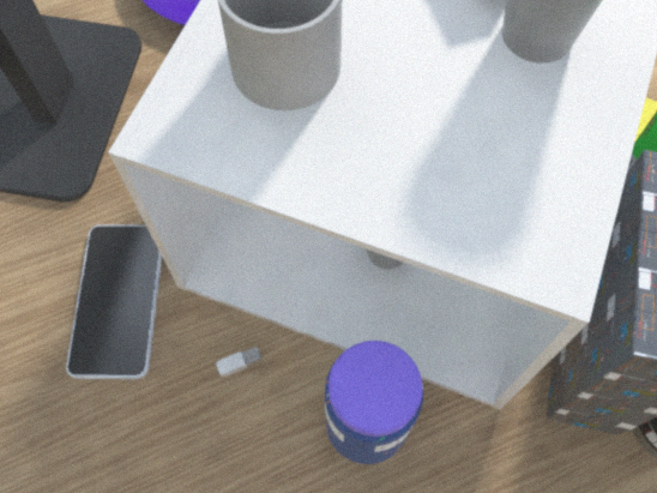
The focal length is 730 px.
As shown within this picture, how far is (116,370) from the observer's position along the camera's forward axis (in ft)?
2.12

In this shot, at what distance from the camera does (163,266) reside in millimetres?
694

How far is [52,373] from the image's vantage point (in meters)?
0.65

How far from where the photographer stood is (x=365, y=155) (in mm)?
467

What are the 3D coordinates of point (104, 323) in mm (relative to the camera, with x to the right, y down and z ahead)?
(-203, 70, 662)

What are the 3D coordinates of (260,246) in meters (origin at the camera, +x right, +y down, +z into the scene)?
(-0.065, 0.000, 0.694)

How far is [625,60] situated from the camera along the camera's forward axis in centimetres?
49.8

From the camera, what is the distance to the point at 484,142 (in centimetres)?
47.1

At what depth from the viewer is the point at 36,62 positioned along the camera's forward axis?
687 millimetres

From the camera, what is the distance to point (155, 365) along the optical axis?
65.5cm

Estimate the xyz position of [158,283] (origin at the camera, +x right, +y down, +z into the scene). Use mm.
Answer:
(-159, 35, 685)

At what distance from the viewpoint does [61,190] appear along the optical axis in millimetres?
717
